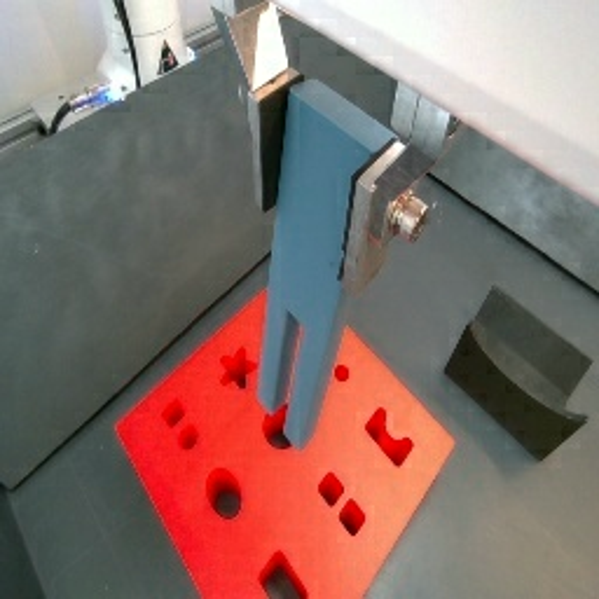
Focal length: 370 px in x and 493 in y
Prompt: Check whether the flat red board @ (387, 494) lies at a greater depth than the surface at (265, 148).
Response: Yep

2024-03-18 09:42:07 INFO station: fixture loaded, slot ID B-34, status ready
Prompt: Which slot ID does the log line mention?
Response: The log line gives the slot ID as B-34.

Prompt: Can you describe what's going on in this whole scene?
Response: A gripper holds a blue forked piece above a red board with cutouts of various shapes, including a star and round holes. A dark block with a curved side sits to the right on a grey surface. Grey panels stand around the area, and part of a white machine is visible at the upper left.

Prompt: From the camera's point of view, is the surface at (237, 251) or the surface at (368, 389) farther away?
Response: The surface at (237, 251)

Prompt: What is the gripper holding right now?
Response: A blue two-pronged piece

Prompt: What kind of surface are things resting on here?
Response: A flat dark grey surface

